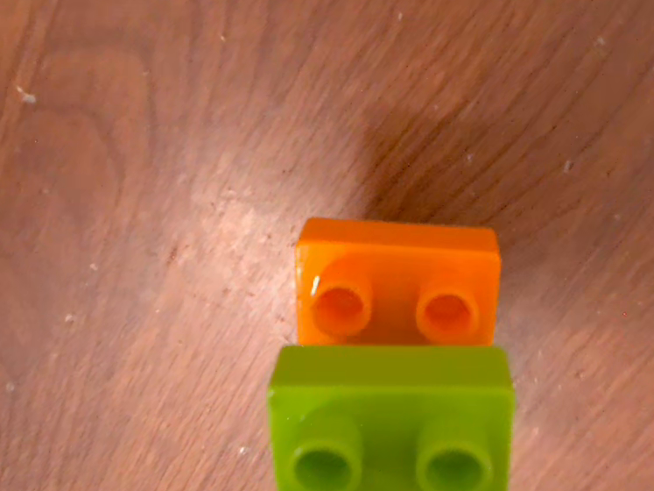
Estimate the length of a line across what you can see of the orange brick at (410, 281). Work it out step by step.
True size ≈ 3.2 cm
Opposite edges: (296, 281), (499, 282)
Size in the image = sqrt((499 - 296)^2 + (282 - 281)^2) = 203 px
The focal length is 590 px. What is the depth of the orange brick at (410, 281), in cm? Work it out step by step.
Distance = focal length * true size / size in the image = 590 * 3.2 / 203 = 9.3 cm
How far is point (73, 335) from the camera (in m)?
0.13
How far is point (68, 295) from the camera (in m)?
0.13
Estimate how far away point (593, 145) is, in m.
0.11
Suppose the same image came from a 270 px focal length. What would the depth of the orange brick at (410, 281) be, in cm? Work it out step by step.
Distance = focal length * true size / size in the image = 270 * 3.2 / 203 = 4.3 cm
